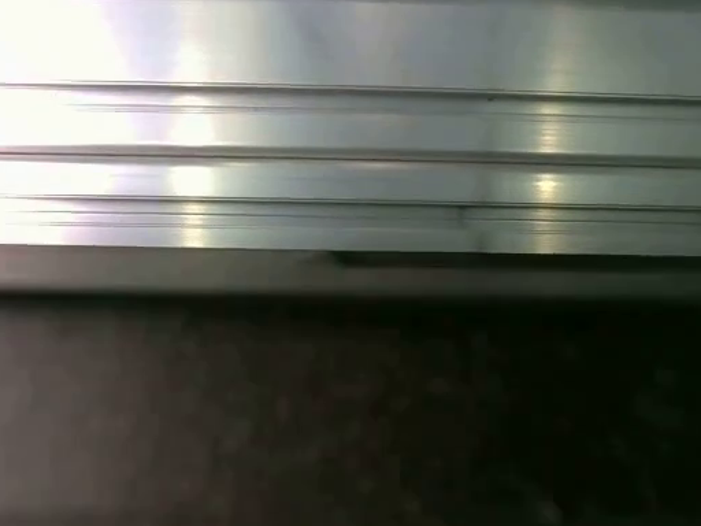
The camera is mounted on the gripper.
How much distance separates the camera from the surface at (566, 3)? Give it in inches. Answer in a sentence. It's 7.2 inches away.
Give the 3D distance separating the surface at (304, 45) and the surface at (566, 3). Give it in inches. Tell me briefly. Around 3.6 inches.
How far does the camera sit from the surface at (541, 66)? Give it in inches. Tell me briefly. Roughly 7.3 inches from the viewpoint.
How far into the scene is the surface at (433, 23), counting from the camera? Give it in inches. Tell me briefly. 7.2 inches from the camera.
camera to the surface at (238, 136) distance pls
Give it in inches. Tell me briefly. Depth: 7.6 inches.
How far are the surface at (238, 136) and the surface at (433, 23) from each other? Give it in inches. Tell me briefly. 3.1 inches or so.
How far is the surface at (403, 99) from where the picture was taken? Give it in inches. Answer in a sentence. That's 7.4 inches.
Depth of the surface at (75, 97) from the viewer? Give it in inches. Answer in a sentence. The camera is 7.5 inches from the surface at (75, 97).
